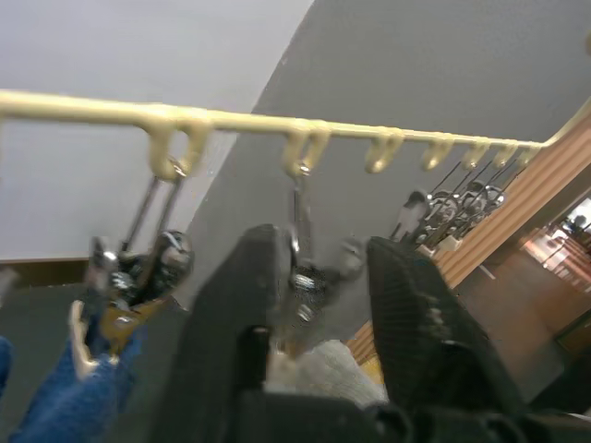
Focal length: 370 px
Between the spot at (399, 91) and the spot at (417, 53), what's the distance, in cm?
That's roughly 7.6 centimetres.
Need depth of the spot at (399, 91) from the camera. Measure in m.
The depth is 0.735 metres.
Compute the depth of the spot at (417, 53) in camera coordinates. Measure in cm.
Depth: 69.8 centimetres.
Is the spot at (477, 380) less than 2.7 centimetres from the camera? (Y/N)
N
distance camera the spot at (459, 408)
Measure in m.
Somewhere near 0.064 metres.
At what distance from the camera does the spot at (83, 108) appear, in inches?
Around 4.1 inches.
